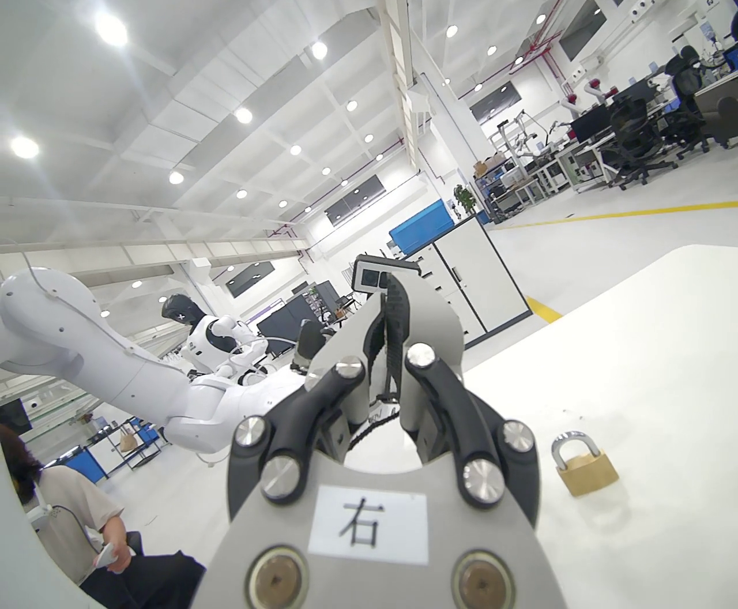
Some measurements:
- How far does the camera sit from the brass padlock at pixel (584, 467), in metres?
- The brass padlock at pixel (584, 467) sits about 0.223 m away.
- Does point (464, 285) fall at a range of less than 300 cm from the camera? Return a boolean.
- True
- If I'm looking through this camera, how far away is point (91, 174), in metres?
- Somewhere near 3.323 m.
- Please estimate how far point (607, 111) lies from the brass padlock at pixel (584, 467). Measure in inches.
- It comes to 215.7 in.
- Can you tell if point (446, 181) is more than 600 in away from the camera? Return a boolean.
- False
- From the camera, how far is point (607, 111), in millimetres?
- Approximately 3743 mm.
